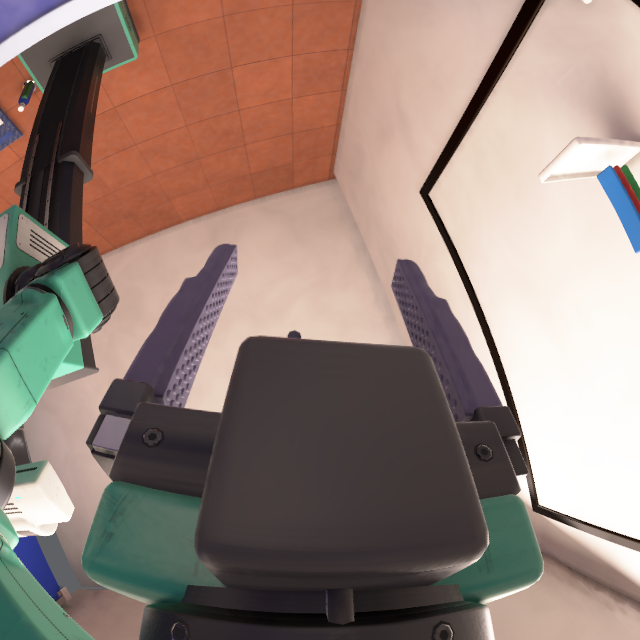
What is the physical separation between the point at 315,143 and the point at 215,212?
3.050 feet

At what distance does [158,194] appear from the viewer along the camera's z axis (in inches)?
75.07

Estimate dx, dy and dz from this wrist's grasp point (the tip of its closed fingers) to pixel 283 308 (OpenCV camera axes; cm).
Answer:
(-24.7, -5.0, 206.9)

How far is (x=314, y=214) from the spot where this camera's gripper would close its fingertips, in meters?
2.371

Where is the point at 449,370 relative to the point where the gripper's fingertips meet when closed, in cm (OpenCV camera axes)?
(4.2, 4.4, -6.9)

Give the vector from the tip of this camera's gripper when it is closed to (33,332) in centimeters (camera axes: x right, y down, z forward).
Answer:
(-24.2, 3.9, 4.0)

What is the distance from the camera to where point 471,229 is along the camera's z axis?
1080 millimetres

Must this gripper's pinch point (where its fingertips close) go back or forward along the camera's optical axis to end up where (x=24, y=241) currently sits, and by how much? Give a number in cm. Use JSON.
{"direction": "forward", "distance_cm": 13.6}

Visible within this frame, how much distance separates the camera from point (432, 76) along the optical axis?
90.2cm

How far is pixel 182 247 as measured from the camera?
90.13 inches

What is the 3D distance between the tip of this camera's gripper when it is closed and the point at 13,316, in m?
0.275

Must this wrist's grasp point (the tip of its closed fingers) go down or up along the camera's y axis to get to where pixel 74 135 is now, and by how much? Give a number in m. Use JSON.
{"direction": "up", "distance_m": 0.401}

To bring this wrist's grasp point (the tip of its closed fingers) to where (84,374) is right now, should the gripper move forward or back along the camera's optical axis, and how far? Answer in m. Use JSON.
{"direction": "forward", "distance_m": 0.317}

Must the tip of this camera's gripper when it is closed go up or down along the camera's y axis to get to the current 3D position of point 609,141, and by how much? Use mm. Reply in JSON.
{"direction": "up", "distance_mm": 250}

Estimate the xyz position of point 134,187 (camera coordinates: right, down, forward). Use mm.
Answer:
(-1170, -835, 1738)

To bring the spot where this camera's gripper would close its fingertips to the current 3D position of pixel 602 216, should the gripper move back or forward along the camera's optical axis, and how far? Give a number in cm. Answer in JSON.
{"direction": "forward", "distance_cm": 37.1}

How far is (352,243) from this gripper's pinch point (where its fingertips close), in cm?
228.4

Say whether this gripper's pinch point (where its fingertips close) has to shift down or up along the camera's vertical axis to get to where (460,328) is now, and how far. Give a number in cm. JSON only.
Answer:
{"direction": "down", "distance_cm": 3.1}

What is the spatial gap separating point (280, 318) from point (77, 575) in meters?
2.851

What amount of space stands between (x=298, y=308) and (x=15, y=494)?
6.730 feet
